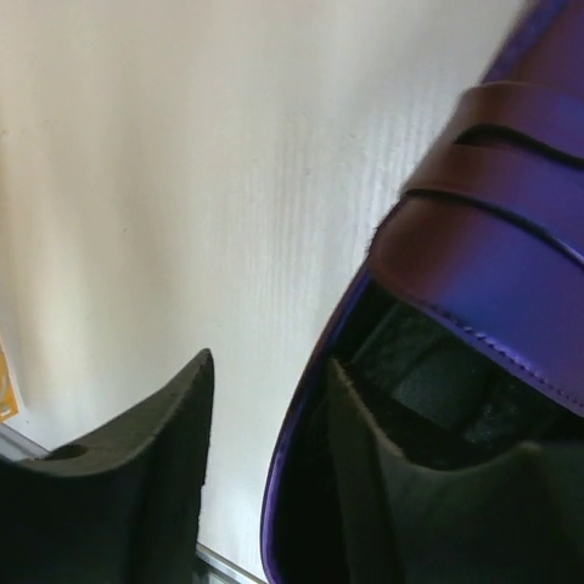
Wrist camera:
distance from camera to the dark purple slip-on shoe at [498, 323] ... 4 in
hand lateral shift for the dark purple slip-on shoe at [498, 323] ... Right: 2 in
